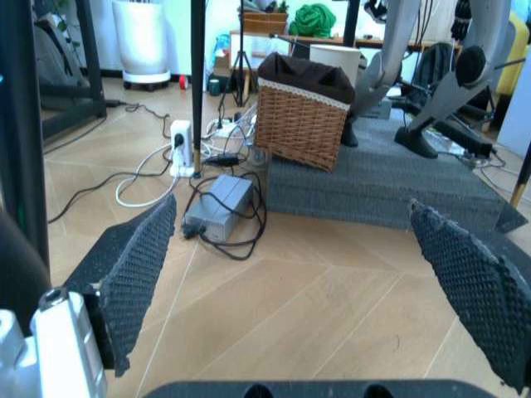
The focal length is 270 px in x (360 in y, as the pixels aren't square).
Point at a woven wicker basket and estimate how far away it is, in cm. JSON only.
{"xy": [301, 122], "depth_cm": 88.9}
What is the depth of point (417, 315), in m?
0.641
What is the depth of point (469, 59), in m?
0.893
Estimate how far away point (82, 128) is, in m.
1.473
